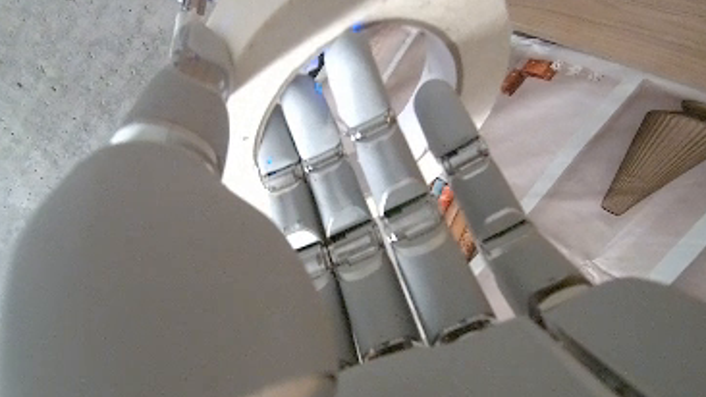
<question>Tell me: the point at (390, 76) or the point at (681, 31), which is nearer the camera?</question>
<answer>the point at (681, 31)</answer>
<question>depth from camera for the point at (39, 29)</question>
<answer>About 0.76 metres from the camera.</answer>
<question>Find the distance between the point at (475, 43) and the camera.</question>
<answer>Around 0.15 metres.</answer>
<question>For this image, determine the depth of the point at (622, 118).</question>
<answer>Estimated at 0.52 metres.</answer>
